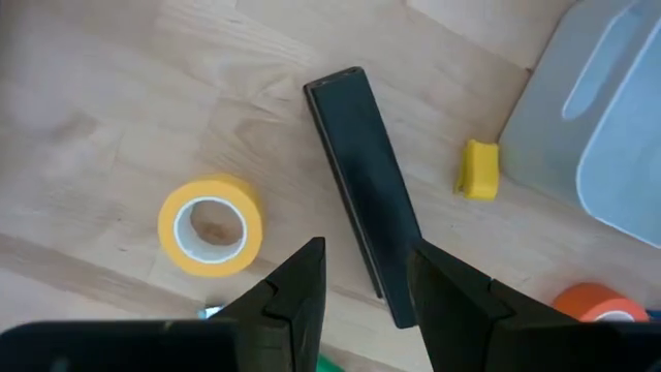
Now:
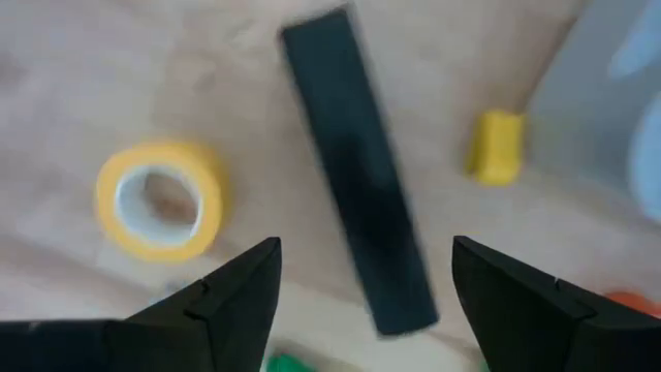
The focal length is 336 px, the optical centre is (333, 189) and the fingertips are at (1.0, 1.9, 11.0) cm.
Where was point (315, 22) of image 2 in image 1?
[337, 77]
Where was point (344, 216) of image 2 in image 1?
[364, 230]
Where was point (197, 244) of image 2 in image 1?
[243, 259]
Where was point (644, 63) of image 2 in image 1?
[583, 111]
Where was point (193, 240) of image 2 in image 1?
[239, 256]
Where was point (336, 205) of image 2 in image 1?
[354, 220]
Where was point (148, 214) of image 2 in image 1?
[197, 236]
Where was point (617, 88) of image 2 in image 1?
[566, 128]
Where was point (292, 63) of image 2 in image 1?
[318, 109]
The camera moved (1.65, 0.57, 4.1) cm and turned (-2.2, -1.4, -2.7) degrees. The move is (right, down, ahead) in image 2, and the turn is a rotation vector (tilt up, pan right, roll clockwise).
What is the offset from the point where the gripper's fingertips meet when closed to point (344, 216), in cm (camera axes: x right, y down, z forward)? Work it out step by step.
Match in image 1: (364, 230)
Lens distortion: small
With the camera's turn undone = (364, 230) rotated by (2.2, 1.4, 2.7) degrees = (370, 219)
Disparity in x = 370 - 344 = 26 px
Pixels from centre = 370 - 333 = 37 px
Depth = (focal length * move right - pixels from centre * move ahead) / disparity = (336 * 1.65 - 37 * 4.1) / 26 = (554.4 - 151.7) / 26 = 402.7 / 26 = 15.5 cm
Right of the camera = (x - centre x) * depth / focal length = (344 - 333) * 15.5 / 336 = 0.5 cm
Down from the camera = (y - centre y) * depth / focal length = (216 - 189) * 15.5 / 336 = 1.2 cm
Offset = (right, down, depth) - fingertips = (0.5, 1.2, 15.5) - (1.0, 1.9, 11.0) = (-0.5, -0.7, 4.5) cm
Would closing now pinch that exact spot? no
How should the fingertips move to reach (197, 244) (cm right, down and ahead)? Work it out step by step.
Match in image 1: (243, 259)
Lens distortion: small
With the camera's turn undone = (243, 259) rotated by (2.2, 1.4, 2.7) degrees = (249, 241)
Disparity in x = 249 - 197 = 52 px
Pixels from centre = 249 - 333 = -84 px
Depth = (focal length * move right - pixels from centre * move ahead) / disparity = (336 * 1.65 - (-84) * 4.1) / 52 = (554.4 - (-344.4)) / 52 = 898.8 / 52 = 17.3 cm
Right of the camera = (x - centre x) * depth / focal length = (197 - 333) * 17.3 / 336 = -7.0 cm
Down from the camera = (y - centre y) * depth / focal length = (244 - 189) * 17.3 / 336 = 2.8 cm
Offset = (right, down, depth) - fingertips = (-7.0, 2.8, 17.3) - (1.0, 1.9, 11.0) = (-8.0, 0.9, 6.3) cm
Would closing now pinch that exact spot? no
